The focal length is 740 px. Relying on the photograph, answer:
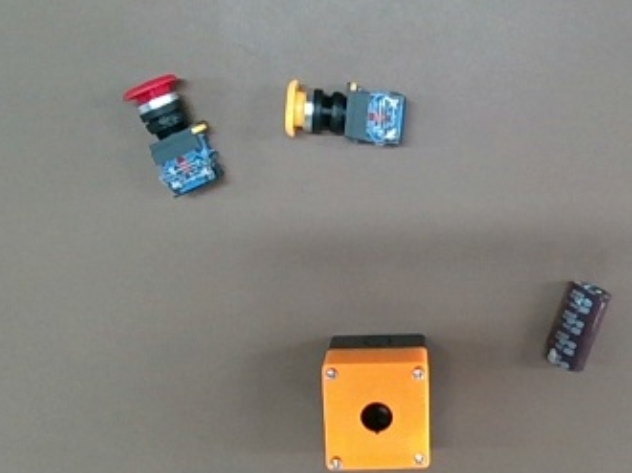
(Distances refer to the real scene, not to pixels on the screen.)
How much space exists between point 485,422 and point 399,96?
257mm

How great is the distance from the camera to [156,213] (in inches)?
22.05

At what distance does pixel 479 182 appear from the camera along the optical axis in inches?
20.71

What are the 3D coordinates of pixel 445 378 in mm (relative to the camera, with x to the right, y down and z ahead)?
(99, 108, 557)

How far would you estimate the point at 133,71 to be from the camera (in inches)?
21.35

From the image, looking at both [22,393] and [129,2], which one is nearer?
[129,2]

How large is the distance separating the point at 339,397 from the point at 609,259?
0.22 meters

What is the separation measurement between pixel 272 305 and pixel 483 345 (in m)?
0.16

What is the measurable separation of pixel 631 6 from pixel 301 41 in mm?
231

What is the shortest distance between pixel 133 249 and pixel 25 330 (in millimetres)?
105

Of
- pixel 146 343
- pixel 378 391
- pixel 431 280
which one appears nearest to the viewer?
pixel 378 391

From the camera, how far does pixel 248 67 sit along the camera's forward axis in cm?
53.2

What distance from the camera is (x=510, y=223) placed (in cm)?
52.9

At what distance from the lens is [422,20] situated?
51.0 cm

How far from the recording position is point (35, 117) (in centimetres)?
55.7

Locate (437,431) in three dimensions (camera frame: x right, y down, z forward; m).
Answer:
(0.095, 0.152, 0.566)

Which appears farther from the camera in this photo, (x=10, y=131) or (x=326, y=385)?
(x=10, y=131)

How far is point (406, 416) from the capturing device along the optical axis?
50.2 cm

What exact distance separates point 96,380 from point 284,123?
0.800 ft

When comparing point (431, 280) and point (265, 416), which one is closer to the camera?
point (431, 280)

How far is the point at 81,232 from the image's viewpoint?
0.57 m

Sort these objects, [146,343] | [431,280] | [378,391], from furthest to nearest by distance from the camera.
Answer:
1. [146,343]
2. [431,280]
3. [378,391]

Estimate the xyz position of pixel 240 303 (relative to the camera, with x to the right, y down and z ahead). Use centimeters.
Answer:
(-5.4, 5.0, 56.5)
